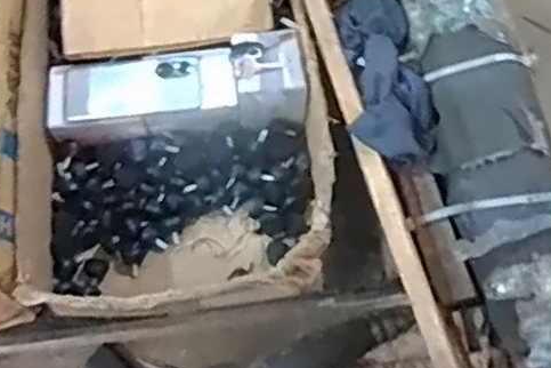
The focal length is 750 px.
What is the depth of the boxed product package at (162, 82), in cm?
90.5
